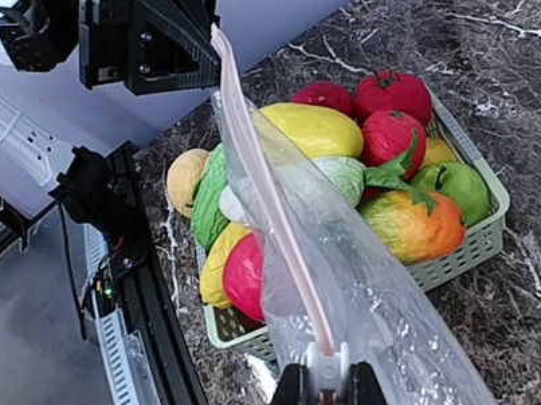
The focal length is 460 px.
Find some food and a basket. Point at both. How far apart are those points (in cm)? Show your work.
Food: pixel (185, 169), depth ≈ 44.8 cm
Basket: pixel (483, 239), depth ≈ 38.8 cm
Difference across the image ≈ 28.7 cm
Depth difference = 44.8 − 38.8 = 6.0 cm
Straight-line distance = √(difference across the image² + depth difference²) = √(28.7² + 6.0²) = 29.3 cm
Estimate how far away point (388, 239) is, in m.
0.331
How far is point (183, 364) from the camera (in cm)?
47.2
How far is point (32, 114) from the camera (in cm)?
69.6
